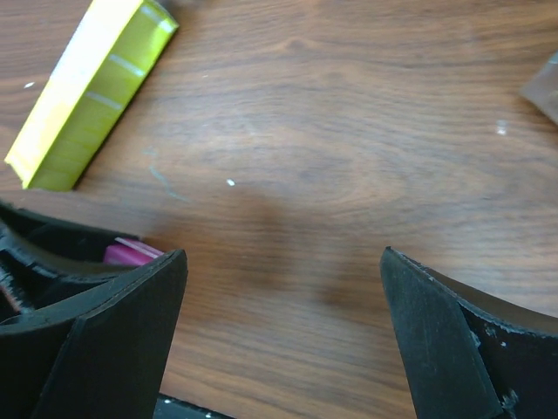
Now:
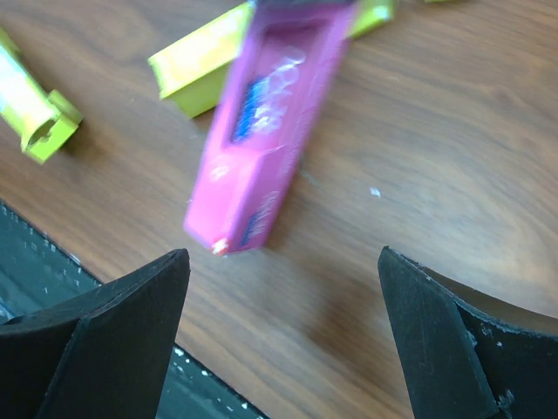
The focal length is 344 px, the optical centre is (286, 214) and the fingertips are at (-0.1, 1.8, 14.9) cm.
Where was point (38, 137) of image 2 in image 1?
out of view
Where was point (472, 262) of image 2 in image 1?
[331, 206]
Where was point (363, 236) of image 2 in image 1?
[236, 226]
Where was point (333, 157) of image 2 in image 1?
[189, 169]
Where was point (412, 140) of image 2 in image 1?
[241, 123]
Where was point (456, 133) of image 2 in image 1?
[273, 98]
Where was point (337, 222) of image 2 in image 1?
[214, 223]
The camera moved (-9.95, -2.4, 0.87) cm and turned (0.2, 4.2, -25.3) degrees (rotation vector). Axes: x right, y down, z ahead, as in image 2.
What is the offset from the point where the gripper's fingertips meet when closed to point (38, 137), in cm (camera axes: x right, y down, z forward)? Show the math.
In image 1: out of view, so can't triangulate
Depth by eye: about 24.1 cm
Right of the camera: about -17.6 cm
Down from the camera: about -5.5 cm
Offset = (right, down, depth) - fingertips = (-17.6, -5.5, 24.1) - (-0.1, 1.8, 14.9) = (-17.5, -7.3, 9.2) cm
Would the fingertips close on that exact spot? no
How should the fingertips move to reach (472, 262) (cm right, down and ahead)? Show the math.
In image 1: (331, 206)
Lens distortion: small
Corrected for the turn = (331, 206) rotated by (-0.2, -4.2, 25.3) degrees = (305, 222)
Shift in x = 305 - 472 = -167 px
Pixels from centre = 305 - 286 = 19 px
Depth = (focal length * move right - pixels from centre * move ahead) / shift = (344 * (-9.95) - 19 * 0.87) / (-167) = (-3422.8 - 16.53) / (-167) = -3439.33 / (-167) = 20.6 cm
Right of the camera: about 11.3 cm
Down from the camera: about 2.9 cm
Offset = (right, down, depth) - fingertips = (11.3, 2.9, 20.6) - (-0.1, 1.8, 14.9) = (11.4, 1.1, 5.7) cm
Would the fingertips close on that exact spot? no
